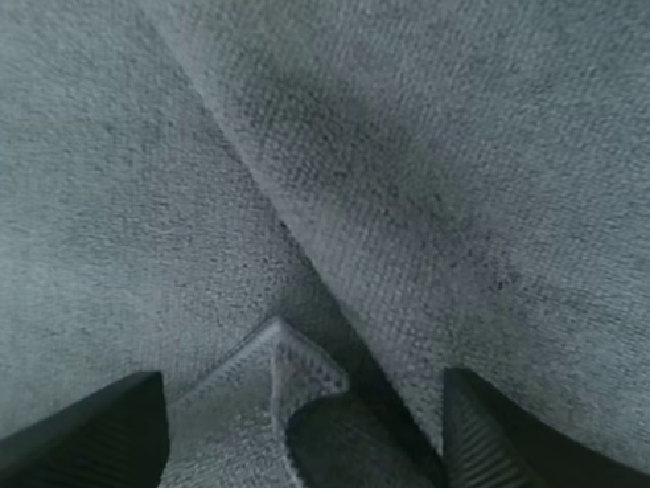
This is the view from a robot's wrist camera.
Prompt: Not the pixel distance, the real one: how far is the point at (x=101, y=40) from the point at (x=625, y=101)? Reply in plain English.
Response: Between the point at (x=101, y=40) and the point at (x=625, y=101), the distance is 146 mm.

Prompt: What's the z-distance of the point at (x=645, y=94) from the camera? Reply in plain English.
Response: Relative to the camera, the point at (x=645, y=94) sits at a depth of 127 mm.

Prompt: Give me the range from the camera to the point at (x=439, y=427). Reply in plain English.
Response: The point at (x=439, y=427) sits 137 mm from the camera.

